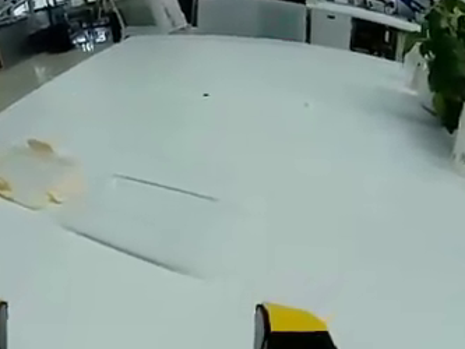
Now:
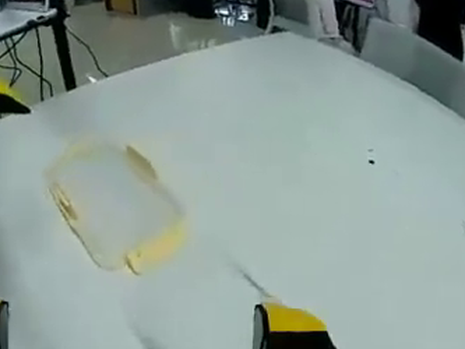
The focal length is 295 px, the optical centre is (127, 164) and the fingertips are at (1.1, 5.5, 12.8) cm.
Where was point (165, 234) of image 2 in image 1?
[72, 177]
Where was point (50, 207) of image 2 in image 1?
out of view
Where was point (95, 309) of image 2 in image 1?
[39, 229]
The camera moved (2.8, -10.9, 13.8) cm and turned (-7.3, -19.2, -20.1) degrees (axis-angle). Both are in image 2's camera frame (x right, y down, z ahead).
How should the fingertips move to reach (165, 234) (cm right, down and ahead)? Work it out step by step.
In image 1: (72, 177)
Lens distortion: small
Corrected for the turn = (72, 177) rotated by (7.3, 19.2, 20.1) degrees = (175, 137)
Parallax in y = 137 - 234 = -97 px
Pixels from centre = 137 - 164 = -27 px
Depth = (focal length · move down - pixels from centre · move ahead) / parallax = (295 · (-10.9) - (-27) · 13.8) / (-97) = (-3215.5 - (-372.6)) / (-97) = -2842.9 / (-97) = 29.3 cm
Right of the camera ≈ 4.0 cm
Down from the camera ≈ 7.2 cm
From the fingertips = (right, down, depth) - fingertips = (4.0, 7.2, 29.3) - (1.1, 5.5, 12.8) = (2.9, 1.7, 16.5) cm
If I closed now, would that point be between the fingertips? no
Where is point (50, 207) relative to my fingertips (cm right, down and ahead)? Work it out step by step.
In image 1: out of view, so can't triangulate
Depth by eye ≈ 33.2 cm
Right of the camera = (x - centre x) · depth / focal length = (50 - 127) · 33.2 / 295 = -8.7 cm
Down from the camera = (y - centre y) · depth / focal length = (207 - 164) · 33.2 / 295 = 4.8 cm
From the fingertips = (right, down, depth) - fingertips = (-8.7, 4.8, 33.2) - (1.1, 5.5, 12.8) = (-9.8, -0.7, 20.4) cm
If I closed now, would that point be between the fingertips? no
